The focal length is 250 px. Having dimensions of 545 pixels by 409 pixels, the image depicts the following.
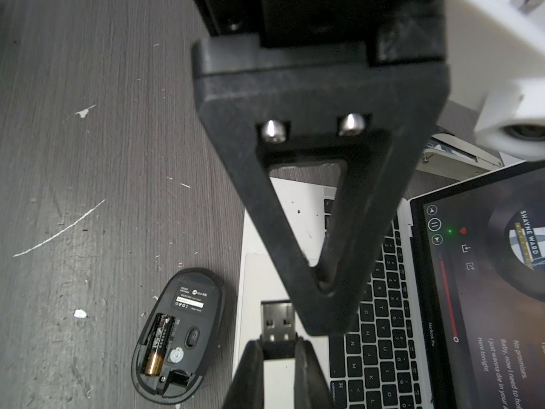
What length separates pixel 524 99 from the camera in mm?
79

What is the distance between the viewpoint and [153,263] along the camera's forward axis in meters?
0.24

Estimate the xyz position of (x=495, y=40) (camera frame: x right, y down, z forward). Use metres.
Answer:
(0.066, -0.045, 0.073)

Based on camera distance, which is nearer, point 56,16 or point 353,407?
point 353,407

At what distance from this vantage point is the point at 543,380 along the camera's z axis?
0.631 feet

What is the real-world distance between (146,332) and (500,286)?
31.6 cm

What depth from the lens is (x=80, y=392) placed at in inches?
7.97

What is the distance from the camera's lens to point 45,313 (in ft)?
0.70

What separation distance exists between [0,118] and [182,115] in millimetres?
162

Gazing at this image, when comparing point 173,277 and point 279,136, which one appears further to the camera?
point 173,277

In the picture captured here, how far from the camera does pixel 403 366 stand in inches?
10.17

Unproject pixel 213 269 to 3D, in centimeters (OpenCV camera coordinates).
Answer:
(-5.8, 6.0, 25.3)

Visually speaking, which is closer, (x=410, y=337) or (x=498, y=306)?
(x=498, y=306)

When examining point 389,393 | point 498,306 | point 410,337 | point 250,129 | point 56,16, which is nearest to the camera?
point 250,129

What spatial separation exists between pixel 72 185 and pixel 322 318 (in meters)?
0.27

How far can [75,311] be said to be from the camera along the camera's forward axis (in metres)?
0.22

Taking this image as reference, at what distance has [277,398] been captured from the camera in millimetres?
65

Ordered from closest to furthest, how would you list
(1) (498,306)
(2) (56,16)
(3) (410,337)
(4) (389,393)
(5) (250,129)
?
(5) (250,129) < (1) (498,306) < (4) (389,393) < (3) (410,337) < (2) (56,16)

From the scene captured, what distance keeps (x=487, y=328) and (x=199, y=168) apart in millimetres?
324

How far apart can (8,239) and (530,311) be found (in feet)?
1.47

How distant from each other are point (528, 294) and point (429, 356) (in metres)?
0.11

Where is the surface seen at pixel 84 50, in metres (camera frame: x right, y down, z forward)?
(-0.211, -0.162, 0.296)

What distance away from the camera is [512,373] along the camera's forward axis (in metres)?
0.21
